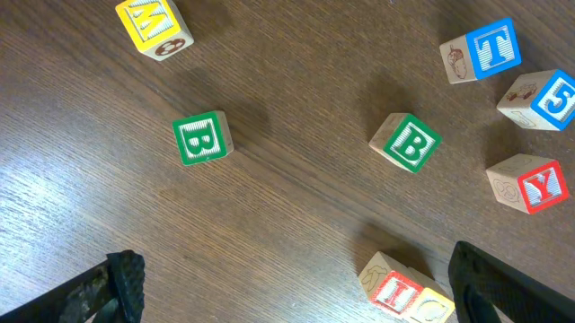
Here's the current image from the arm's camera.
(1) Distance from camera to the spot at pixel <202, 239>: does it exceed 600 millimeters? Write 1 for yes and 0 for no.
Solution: 0
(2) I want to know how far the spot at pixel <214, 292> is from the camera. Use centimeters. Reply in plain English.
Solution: Relative to the camera, the spot at pixel <214, 292> sits at a depth of 24.0 centimeters.
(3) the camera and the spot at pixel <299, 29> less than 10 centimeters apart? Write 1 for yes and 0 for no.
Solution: 0
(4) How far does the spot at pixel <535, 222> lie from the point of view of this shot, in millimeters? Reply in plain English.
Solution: Along the camera's viewing axis, the spot at pixel <535, 222> is 237 millimeters out.
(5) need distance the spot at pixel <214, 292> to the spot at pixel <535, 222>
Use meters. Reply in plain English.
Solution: From the spot at pixel <214, 292> to the spot at pixel <535, 222> it is 0.270 meters.
